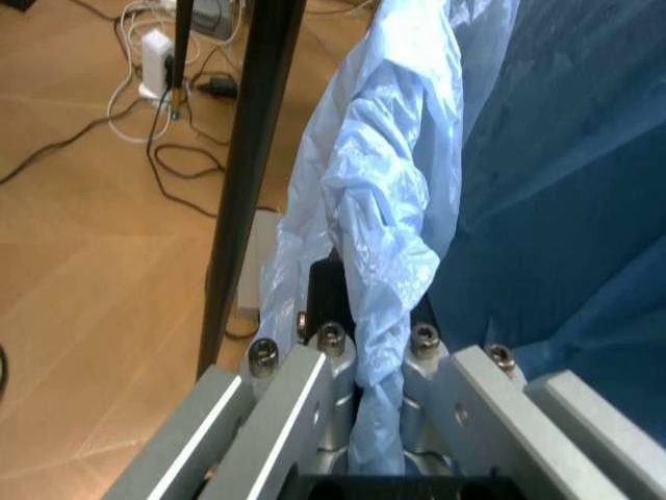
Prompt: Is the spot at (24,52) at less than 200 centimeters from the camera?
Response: yes

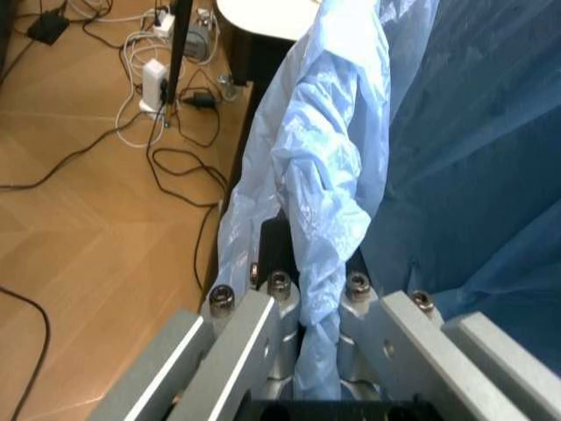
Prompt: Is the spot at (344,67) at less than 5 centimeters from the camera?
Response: no

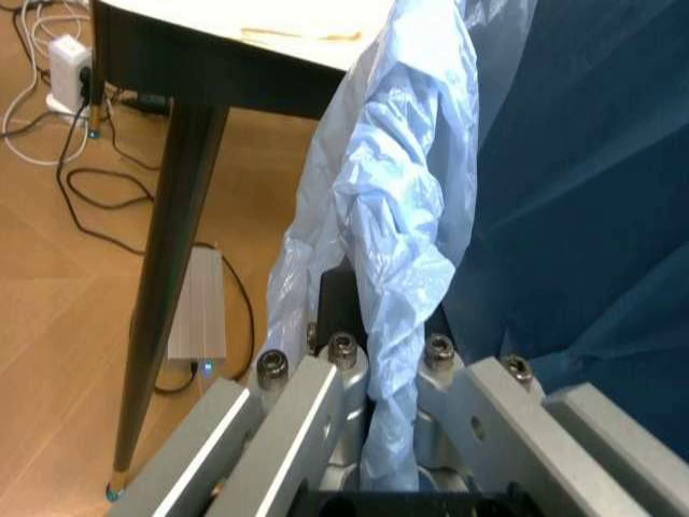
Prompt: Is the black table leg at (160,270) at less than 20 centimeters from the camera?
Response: no

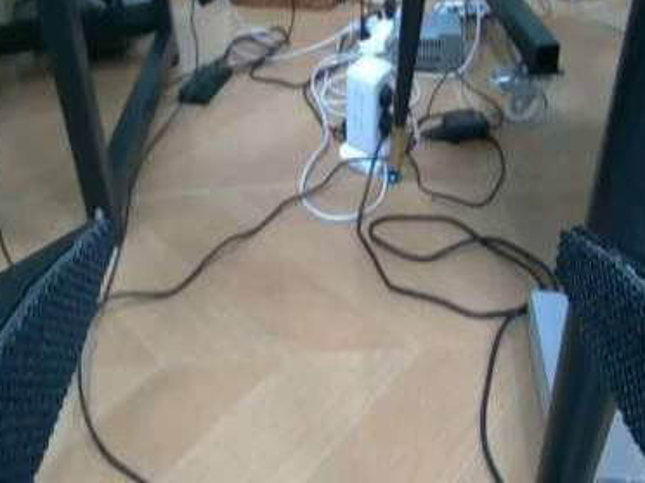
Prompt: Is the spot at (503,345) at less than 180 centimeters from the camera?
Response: yes

